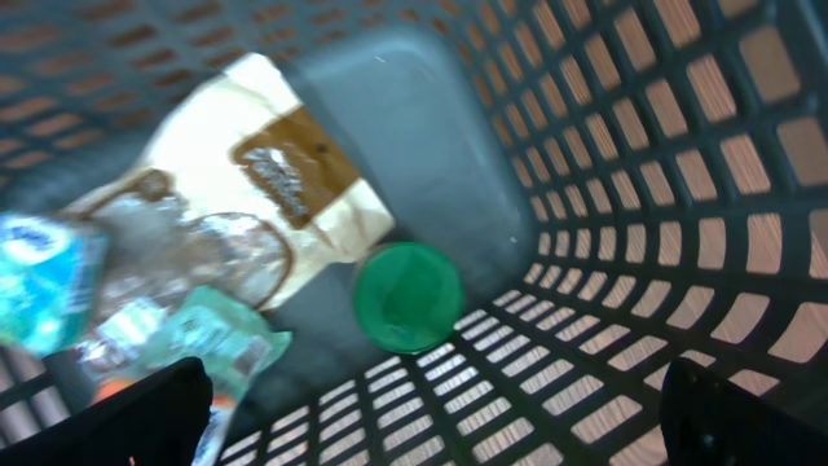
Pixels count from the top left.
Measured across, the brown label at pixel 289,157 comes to 6.8cm.
